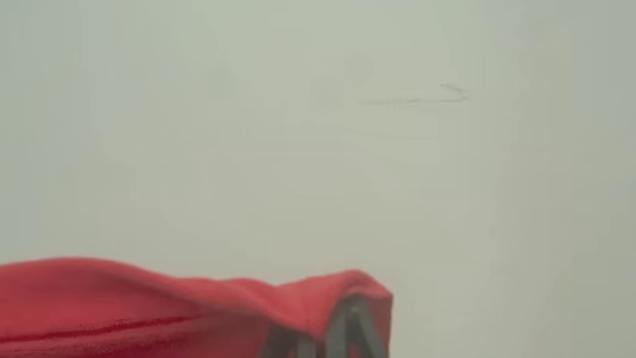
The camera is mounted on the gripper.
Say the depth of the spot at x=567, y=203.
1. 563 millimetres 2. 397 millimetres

1

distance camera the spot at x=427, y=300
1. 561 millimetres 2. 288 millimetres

1

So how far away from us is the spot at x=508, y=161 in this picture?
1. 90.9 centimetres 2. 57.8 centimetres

2

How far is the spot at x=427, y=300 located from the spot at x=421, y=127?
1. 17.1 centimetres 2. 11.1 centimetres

1

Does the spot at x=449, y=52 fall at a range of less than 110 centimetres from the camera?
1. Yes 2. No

1

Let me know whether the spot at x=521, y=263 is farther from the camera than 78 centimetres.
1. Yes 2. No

2

